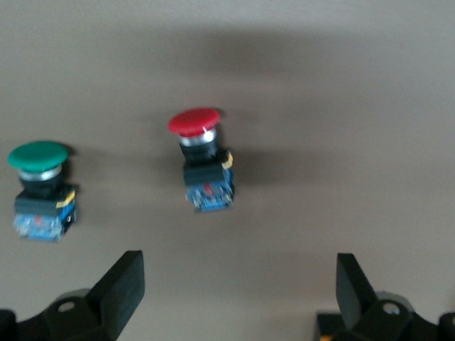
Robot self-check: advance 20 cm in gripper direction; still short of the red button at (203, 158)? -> No
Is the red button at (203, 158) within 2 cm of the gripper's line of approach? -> No
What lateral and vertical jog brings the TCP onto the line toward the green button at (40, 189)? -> Left: 16.1 cm, up: 1.3 cm
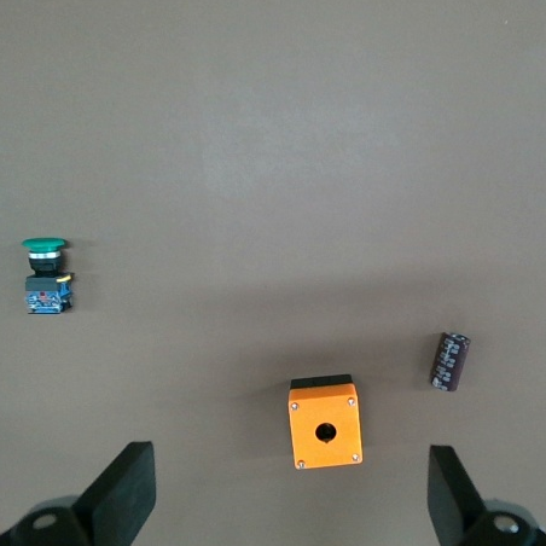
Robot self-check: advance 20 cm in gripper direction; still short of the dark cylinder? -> Yes
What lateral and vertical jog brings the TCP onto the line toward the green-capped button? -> Left: 27.8 cm, up: 3.4 cm
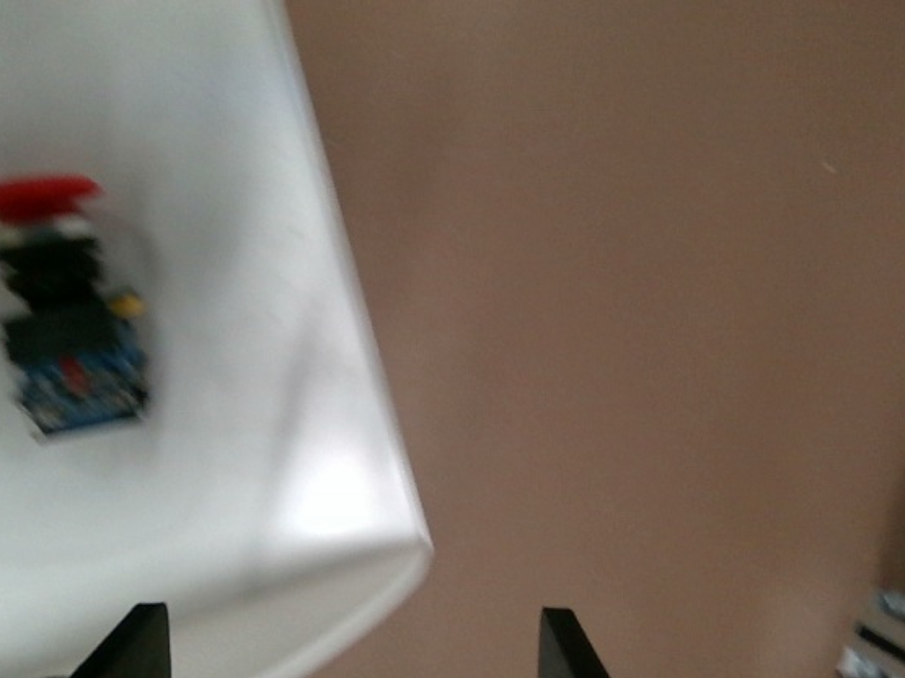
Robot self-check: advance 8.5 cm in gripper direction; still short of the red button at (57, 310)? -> No
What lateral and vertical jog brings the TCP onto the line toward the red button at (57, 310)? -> Left: 10.9 cm, up: 8.2 cm
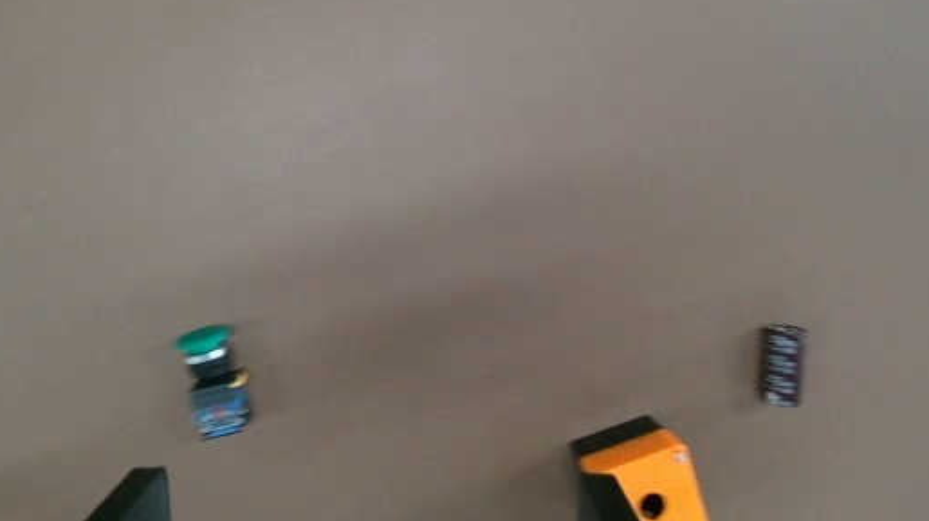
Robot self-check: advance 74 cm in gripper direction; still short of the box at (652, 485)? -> No
